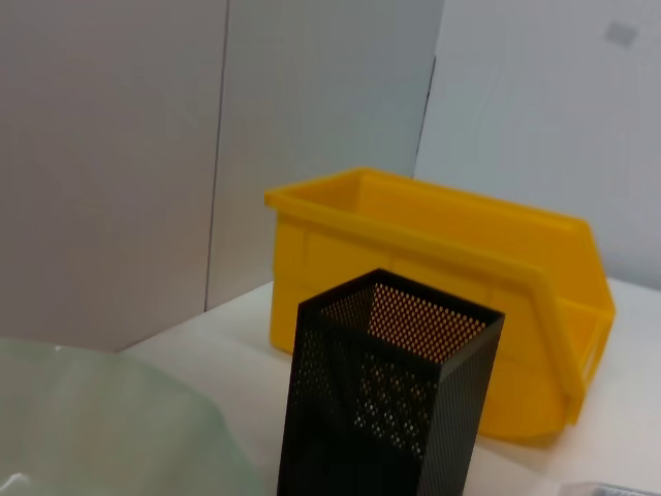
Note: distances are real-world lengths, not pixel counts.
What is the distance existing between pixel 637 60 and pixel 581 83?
5.8 centimetres

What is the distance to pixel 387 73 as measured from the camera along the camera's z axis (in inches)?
25.98

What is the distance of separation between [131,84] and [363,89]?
11.87 inches

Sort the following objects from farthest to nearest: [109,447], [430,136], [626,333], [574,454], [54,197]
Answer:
[430,136]
[626,333]
[574,454]
[54,197]
[109,447]

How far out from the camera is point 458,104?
0.766 m

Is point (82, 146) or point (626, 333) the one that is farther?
point (626, 333)

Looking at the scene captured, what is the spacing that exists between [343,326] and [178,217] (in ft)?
0.686

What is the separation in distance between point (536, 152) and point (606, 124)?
0.258ft

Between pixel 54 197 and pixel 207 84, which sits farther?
pixel 207 84

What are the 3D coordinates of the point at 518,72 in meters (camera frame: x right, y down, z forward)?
(0.225, -0.205, 0.730)

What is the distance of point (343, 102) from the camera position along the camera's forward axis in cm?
59.3

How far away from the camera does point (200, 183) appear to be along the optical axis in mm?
447

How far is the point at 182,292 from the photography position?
464 mm

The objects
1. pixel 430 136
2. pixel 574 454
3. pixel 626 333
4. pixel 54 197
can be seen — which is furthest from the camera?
pixel 430 136

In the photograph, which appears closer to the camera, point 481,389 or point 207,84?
point 481,389

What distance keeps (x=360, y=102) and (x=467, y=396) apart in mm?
402

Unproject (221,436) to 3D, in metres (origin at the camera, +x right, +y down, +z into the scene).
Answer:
(-0.044, 0.081, 0.275)

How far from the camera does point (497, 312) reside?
0.299m

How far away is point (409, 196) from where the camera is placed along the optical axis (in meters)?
0.495

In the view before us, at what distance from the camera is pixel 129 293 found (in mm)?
417

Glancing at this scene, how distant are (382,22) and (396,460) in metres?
0.470

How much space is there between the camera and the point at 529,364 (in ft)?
1.160

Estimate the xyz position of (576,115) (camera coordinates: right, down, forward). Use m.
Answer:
(0.285, -0.153, 0.716)
